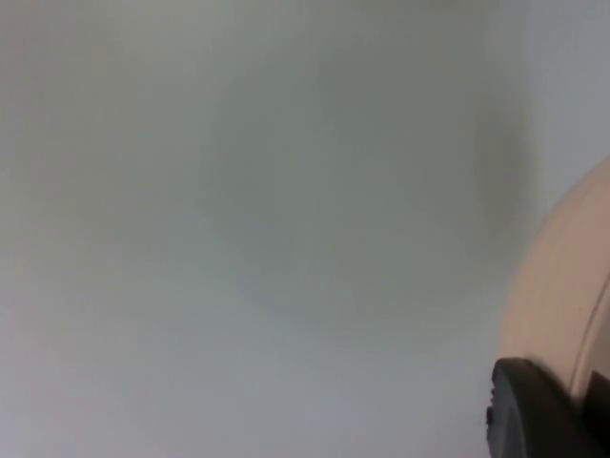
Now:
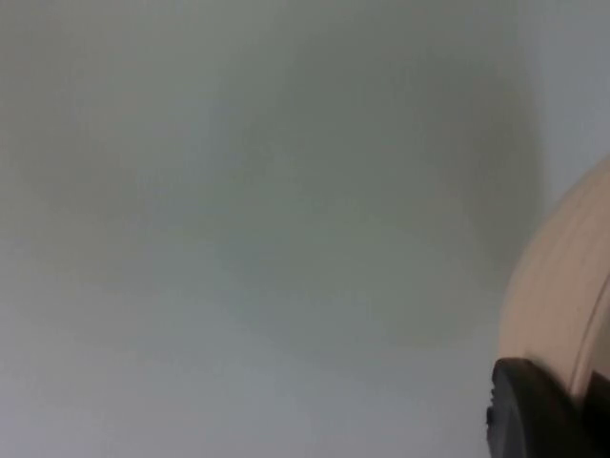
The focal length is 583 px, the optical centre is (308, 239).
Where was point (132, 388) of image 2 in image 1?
[149, 398]
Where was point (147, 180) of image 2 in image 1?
[175, 206]
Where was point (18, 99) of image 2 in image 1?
[63, 128]
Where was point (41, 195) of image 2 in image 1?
[78, 215]
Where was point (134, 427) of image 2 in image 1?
[149, 435]
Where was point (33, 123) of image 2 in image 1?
[75, 150]
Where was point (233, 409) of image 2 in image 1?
[242, 423]
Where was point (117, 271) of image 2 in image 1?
[142, 288]
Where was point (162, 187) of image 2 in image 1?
[188, 213]
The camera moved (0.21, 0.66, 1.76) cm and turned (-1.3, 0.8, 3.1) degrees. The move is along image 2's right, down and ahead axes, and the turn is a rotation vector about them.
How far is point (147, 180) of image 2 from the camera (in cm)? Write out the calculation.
In image 1: (175, 206)
Lens distortion: small
Without the rotation = (175, 206) rotated by (1.3, -0.8, -3.1) degrees = (164, 200)
Parallax in y = 200 - 180 = 20 px
Pixels from centre = 200 - 239 = -39 px
Depth = (focal length · move down - pixels from centre · move ahead) / parallax = (583 · 0.66 - (-39) · 1.76) / 20 = (384.78 - (-68.64)) / 20 = 453.42 / 20 = 22.7 cm
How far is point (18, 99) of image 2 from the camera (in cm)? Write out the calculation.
In image 1: (63, 128)
Lens distortion: small
Without the rotation = (63, 128) rotated by (1.3, -0.8, -3.1) degrees = (46, 127)
Parallax in x = 46 - 18 = 28 px
Pixels from centre = 46 - 308 = -262 px
Depth = (focal length · move right - pixels from centre · move ahead) / parallax = (583 · 0.21 - (-262) · 1.76) / 28 = (122.43 - (-461.12)) / 28 = 583.55 / 28 = 20.8 cm
